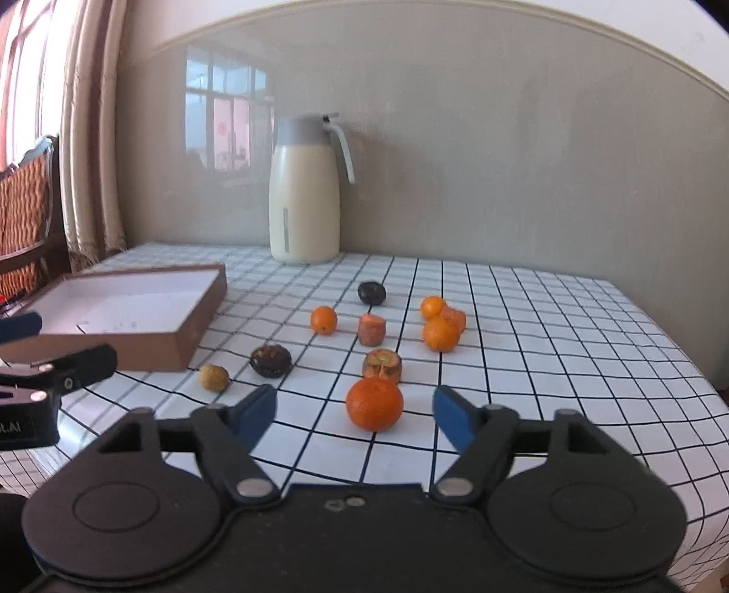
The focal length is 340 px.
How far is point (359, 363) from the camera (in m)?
0.34
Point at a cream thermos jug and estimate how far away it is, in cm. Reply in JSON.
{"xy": [305, 179], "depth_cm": 54.6}
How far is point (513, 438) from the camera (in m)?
0.08
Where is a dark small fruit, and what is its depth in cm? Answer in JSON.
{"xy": [373, 293], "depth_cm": 44.9}
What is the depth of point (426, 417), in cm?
26.4
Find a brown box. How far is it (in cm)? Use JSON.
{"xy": [155, 314], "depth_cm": 41.5}
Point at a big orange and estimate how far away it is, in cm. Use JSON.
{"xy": [376, 404], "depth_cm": 23.6}
